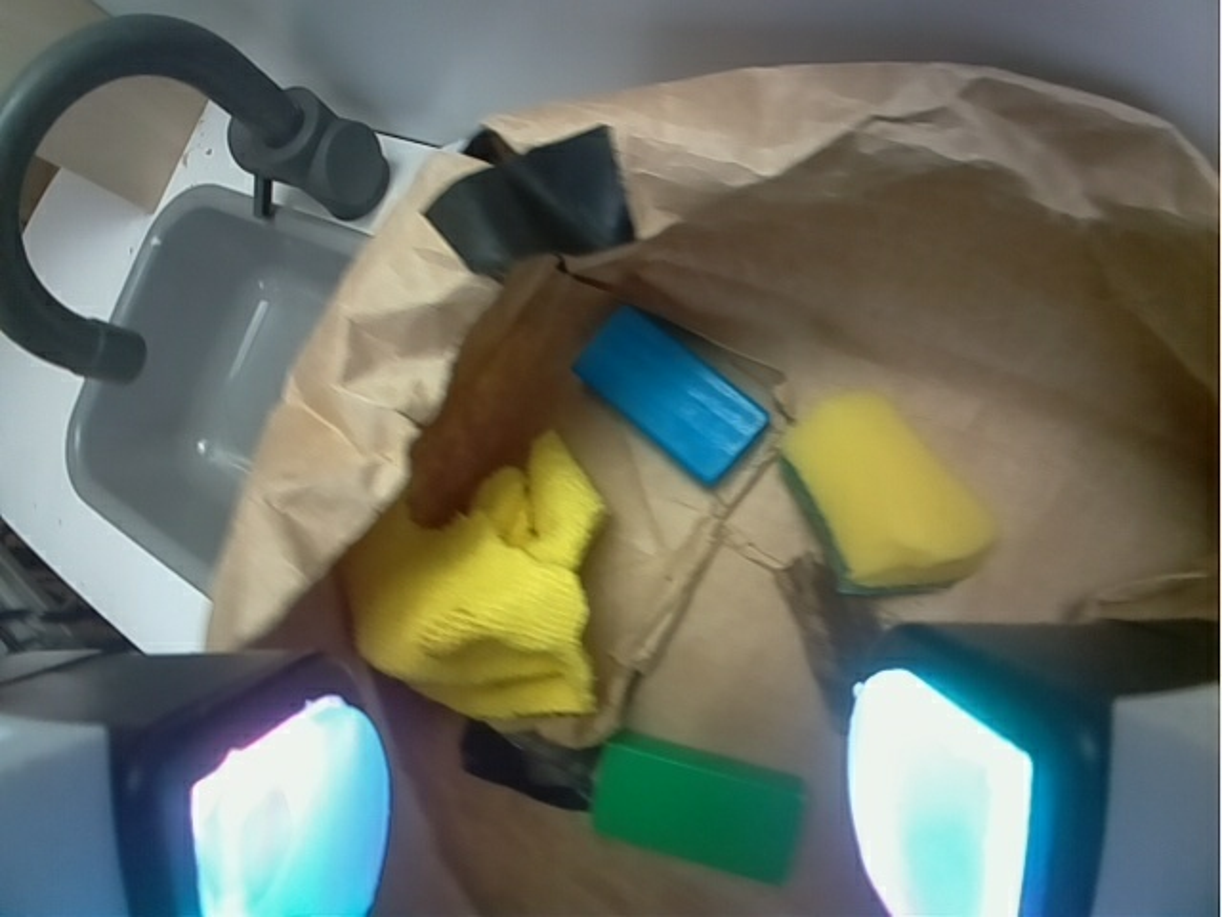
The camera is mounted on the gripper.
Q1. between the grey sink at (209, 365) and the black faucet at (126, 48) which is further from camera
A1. the grey sink

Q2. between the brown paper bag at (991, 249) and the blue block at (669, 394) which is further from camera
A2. the blue block

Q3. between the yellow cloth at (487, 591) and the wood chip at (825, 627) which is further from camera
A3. the wood chip

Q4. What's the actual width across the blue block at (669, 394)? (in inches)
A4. roughly 1.2 inches

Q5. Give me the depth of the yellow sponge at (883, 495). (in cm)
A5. roughly 16.3 centimetres

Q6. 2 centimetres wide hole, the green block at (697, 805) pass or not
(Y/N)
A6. N

